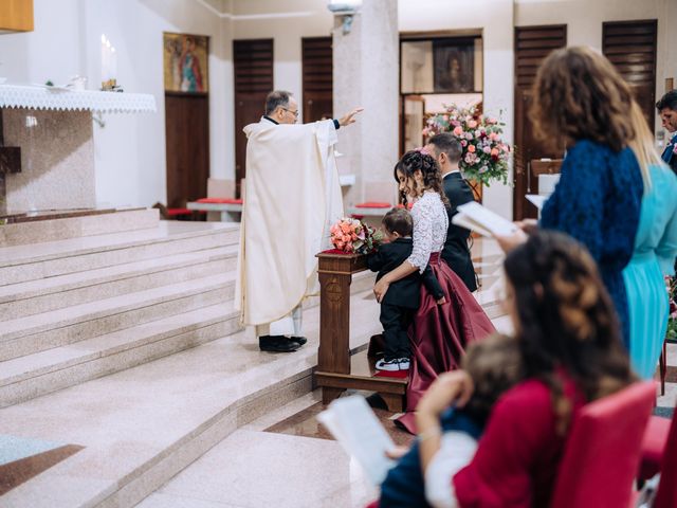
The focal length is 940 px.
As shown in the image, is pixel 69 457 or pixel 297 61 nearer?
pixel 69 457

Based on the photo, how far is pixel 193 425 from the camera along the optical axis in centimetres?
440

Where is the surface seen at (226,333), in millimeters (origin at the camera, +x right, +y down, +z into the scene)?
(-777, 556, 6520)

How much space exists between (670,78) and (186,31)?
19.9 ft

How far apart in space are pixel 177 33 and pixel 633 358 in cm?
1020

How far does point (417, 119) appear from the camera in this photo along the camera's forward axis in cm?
1280

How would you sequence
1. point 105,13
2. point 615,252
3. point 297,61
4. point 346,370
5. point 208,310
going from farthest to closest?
point 297,61 → point 105,13 → point 208,310 → point 346,370 → point 615,252

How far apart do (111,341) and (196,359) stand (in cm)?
53

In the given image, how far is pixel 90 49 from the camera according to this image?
1009cm

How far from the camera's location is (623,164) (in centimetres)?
263

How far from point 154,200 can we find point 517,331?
10260mm

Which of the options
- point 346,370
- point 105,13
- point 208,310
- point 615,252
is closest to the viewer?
point 615,252

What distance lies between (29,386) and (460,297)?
235 centimetres

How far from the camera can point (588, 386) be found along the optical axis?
191 cm

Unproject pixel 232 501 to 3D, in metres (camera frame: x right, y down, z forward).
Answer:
(-0.44, 1.02, 3.88)

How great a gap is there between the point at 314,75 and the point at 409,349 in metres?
8.20

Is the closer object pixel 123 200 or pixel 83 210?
pixel 83 210

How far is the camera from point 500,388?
6.56 ft

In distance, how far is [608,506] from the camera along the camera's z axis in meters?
2.01

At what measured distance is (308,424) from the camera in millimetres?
4977

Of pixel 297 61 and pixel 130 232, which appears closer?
pixel 130 232

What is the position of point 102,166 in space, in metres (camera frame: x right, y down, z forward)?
(-2.67, -0.98, 10.57)

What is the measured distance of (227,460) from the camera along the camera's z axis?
440 cm
